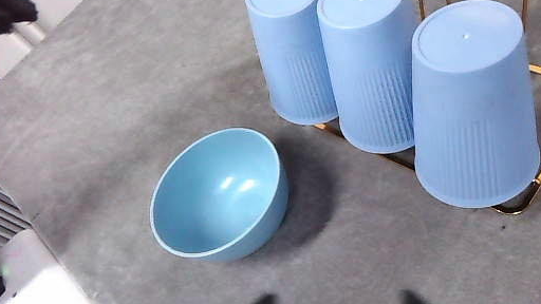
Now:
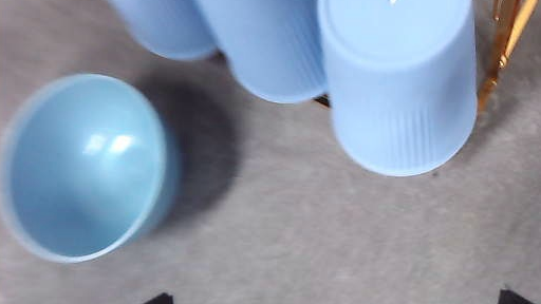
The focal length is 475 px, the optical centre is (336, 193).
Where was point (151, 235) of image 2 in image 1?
[251, 262]
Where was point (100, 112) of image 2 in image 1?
[236, 162]
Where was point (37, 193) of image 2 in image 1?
[175, 214]
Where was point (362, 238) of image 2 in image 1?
[432, 276]
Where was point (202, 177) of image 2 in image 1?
[301, 220]
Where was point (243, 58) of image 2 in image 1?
[353, 107]
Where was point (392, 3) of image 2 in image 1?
[465, 38]
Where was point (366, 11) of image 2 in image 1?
[446, 44]
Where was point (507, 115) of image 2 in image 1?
out of view
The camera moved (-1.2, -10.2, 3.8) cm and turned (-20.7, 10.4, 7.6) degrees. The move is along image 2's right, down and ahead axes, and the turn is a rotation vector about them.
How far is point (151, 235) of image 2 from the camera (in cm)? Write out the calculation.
In image 1: (251, 262)
Lens distortion: small
Corrected for the turn = (251, 262) rotated by (20.7, -10.4, -7.6) degrees = (155, 105)
Parallax in y = 105 − 235 = -130 px
Pixels from centre = 105 − 193 = -88 px
Depth = (focal length × move down − pixels from centre × move ahead) ÷ parallax = (475 × (-10.2) − (-88) × 3.8) ÷ (-130) = (-4845 − (-334.4)) ÷ (-130) = -4510.6 ÷ (-130) = 34.7 cm
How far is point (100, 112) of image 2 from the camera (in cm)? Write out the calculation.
In image 1: (236, 162)
Lens distortion: small
Corrected for the turn = (236, 162) rotated by (20.7, -10.4, -7.6) degrees = (110, -8)
Parallax in y = -8 − 112 = -120 px
Pixels from centre = -8 − 193 = -201 px
Depth = (focal length × move down − pixels from centre × move ahead) ÷ parallax = (475 × (-10.2) − (-201) × 3.8) ÷ (-120) = (-4845 − (-763.8)) ÷ (-120) = -4081.2 ÷ (-120) = 34.0 cm
